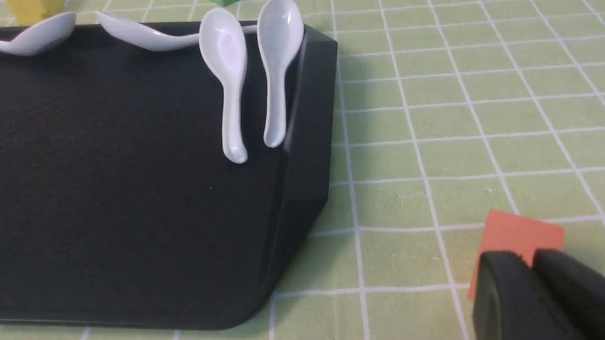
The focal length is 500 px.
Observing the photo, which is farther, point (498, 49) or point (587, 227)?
point (498, 49)

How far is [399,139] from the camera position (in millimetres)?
343

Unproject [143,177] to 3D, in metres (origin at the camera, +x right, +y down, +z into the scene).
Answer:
(-0.103, 0.005, 0.323)

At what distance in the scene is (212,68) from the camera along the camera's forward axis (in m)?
0.388

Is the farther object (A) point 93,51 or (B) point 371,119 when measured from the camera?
(A) point 93,51

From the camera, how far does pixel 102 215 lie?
302mm

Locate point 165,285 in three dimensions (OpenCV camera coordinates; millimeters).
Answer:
(-72, 61, 264)

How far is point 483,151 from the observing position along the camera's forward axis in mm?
329

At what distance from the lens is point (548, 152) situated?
0.324 metres

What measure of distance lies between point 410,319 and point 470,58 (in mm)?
251

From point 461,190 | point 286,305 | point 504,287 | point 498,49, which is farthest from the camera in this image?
point 498,49

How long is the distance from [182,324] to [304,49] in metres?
0.225

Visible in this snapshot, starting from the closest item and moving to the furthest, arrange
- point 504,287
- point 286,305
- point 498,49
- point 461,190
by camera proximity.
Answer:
point 504,287 → point 286,305 → point 461,190 → point 498,49

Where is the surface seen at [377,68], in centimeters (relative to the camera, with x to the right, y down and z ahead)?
(6.2, -8.4, 40.8)

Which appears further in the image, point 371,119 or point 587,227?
point 371,119

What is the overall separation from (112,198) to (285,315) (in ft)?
0.449

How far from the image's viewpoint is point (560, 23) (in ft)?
1.449

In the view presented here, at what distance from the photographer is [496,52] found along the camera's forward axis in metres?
0.416

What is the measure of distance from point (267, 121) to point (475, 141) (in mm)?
142

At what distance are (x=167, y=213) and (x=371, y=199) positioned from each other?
0.405 ft

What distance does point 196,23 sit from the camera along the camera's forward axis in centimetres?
45.0

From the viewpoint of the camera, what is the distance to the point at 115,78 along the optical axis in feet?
1.332

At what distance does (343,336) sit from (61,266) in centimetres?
15.8
